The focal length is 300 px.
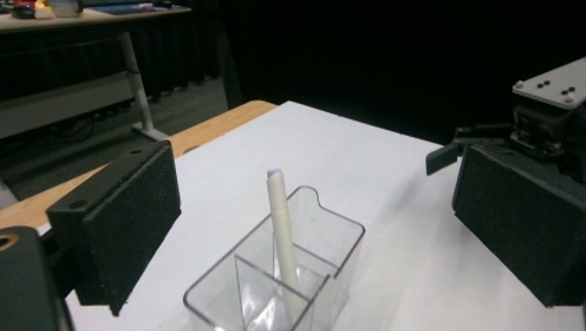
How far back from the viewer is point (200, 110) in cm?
223.9

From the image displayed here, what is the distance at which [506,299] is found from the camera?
10.98 inches

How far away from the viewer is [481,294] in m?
0.284

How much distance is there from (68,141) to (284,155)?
190.1 cm

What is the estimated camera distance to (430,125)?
2.925ft

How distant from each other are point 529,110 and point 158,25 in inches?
47.63

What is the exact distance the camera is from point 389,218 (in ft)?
1.220

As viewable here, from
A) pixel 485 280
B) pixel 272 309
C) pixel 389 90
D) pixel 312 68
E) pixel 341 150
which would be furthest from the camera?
pixel 312 68

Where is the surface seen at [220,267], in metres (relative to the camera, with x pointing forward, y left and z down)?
(0.185, 0.044, 0.063)

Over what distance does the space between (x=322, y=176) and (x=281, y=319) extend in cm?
27.0

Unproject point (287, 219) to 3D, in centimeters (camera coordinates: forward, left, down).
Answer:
(21.0, 0.4, 3.8)

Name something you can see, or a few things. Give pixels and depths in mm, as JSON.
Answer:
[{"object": "slim whitish pen", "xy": [281, 230], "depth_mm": 208}]

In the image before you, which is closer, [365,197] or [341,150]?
[365,197]

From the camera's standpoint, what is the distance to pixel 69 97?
58.22 inches

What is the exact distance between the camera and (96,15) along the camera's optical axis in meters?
1.043

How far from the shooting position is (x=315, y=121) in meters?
0.594

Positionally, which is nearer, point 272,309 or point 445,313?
point 272,309

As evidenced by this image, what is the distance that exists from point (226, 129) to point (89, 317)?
38.8cm
